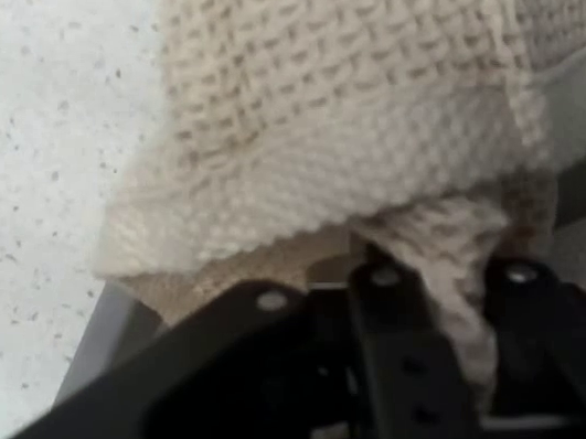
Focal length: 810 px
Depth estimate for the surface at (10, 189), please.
10.1 in.
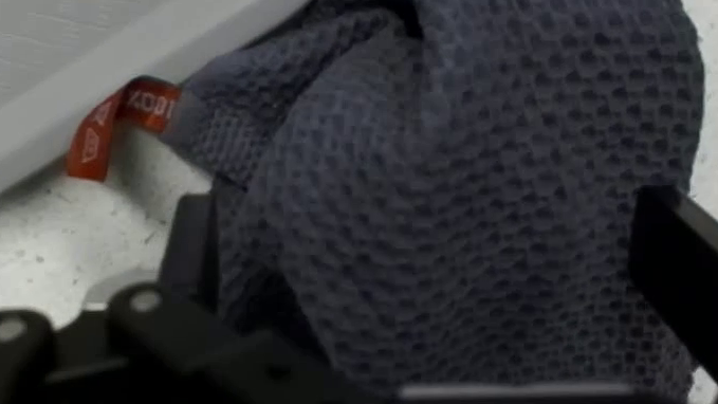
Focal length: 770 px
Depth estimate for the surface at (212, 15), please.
8.1 in.
